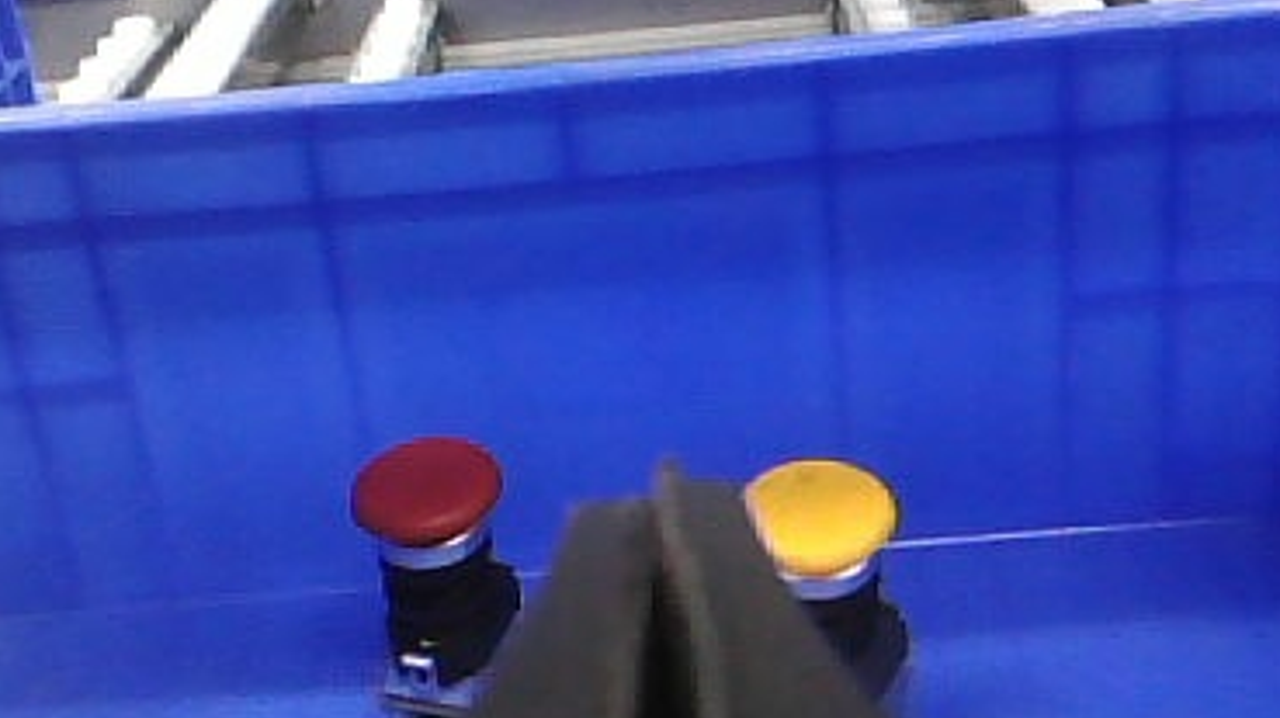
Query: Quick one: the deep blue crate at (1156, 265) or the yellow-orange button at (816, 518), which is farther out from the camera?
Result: the deep blue crate
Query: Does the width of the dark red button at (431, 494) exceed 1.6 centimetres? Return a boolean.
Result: true
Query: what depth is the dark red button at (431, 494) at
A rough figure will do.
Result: approximately 43 centimetres
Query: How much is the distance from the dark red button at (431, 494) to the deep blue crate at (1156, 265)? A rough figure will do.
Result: approximately 21 centimetres
